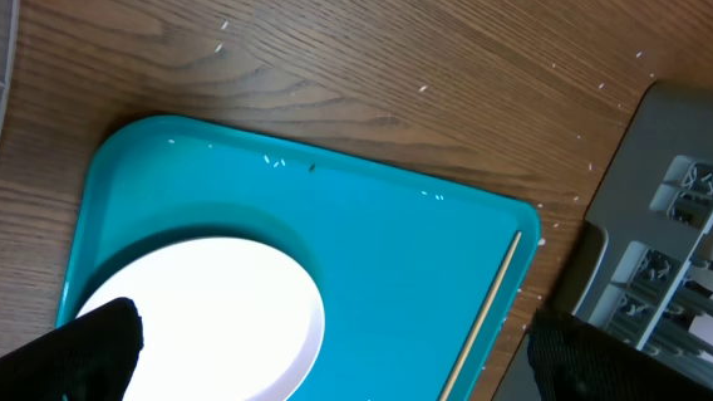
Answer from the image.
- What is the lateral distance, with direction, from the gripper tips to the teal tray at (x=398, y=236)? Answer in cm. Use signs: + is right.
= +5.5
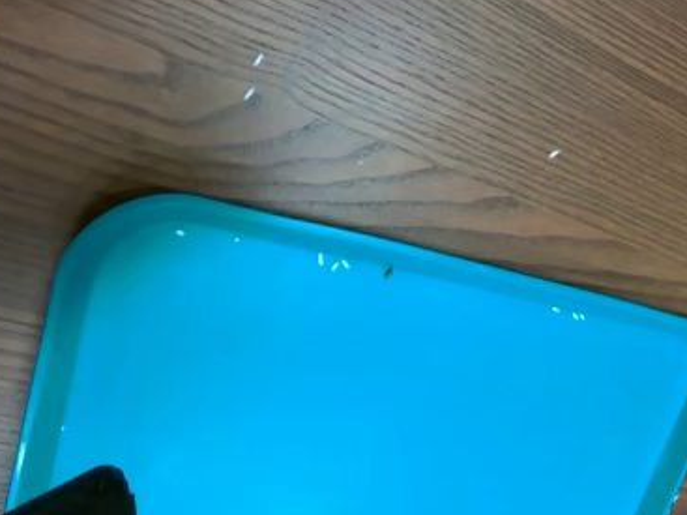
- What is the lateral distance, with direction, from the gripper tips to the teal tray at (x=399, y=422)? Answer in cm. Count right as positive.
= -1.5
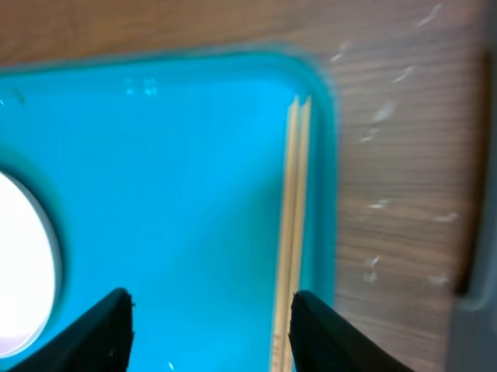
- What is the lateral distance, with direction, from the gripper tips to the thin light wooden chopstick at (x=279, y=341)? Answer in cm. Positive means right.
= +5.0
